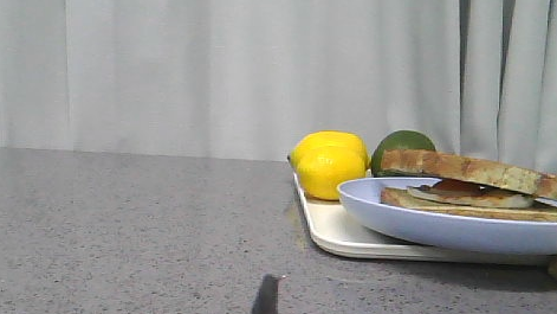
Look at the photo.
In the real scene, the lemon at x=325, y=167 and the plate at x=360, y=200 are separated by 13.8 centimetres, point to point.
The physical width of the lemon at x=325, y=167 comes out to 6.9 centimetres.
The distance between the camera and the plate comes out to 44.9 centimetres.
